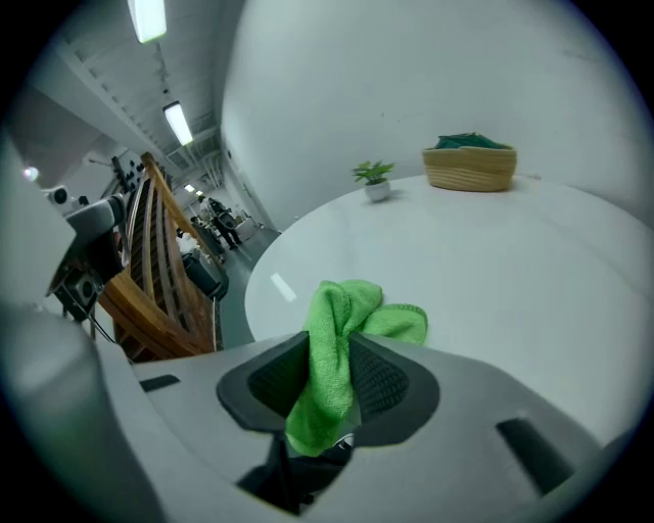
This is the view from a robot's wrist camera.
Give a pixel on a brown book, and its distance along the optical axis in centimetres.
Not found.
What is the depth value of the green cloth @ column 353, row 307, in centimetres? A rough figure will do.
12cm.
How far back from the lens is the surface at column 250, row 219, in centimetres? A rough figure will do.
385cm.
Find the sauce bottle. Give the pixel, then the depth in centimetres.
No sauce bottle in this image.
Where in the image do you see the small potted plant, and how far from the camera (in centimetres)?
column 374, row 175, 31cm
